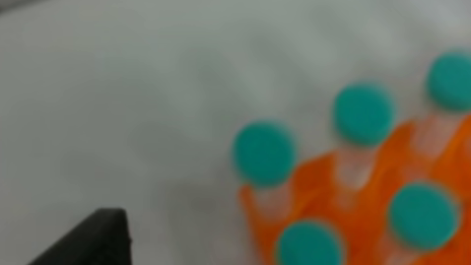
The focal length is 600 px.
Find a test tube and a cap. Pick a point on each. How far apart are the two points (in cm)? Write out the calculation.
Test tube: at (265, 153), depth: about 19.0 cm
Cap: at (364, 106), depth: about 19.7 cm
Offset across the image: about 3.6 cm
Depth offset = 19.7 - 19.0 = 0.7 cm
Distance = sqrt(offset across the image^2 + depth offset^2) = sqrt(3.6^2 + 0.7^2) = 3.7 cm
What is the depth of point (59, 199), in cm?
30.2
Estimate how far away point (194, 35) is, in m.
0.348
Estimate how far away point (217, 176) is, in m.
0.306
